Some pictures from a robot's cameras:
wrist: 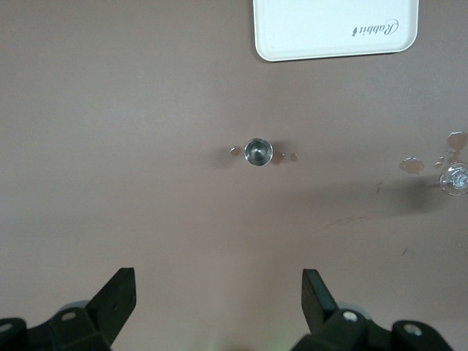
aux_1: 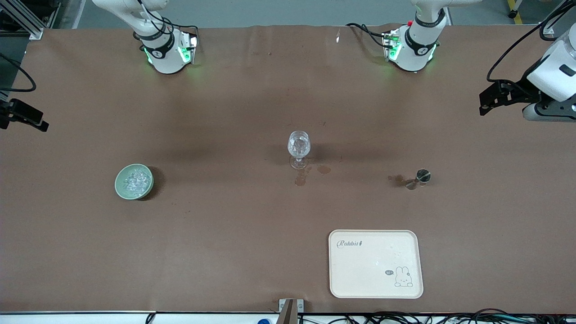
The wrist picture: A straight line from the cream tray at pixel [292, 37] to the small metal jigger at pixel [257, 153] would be 0.237 m long.
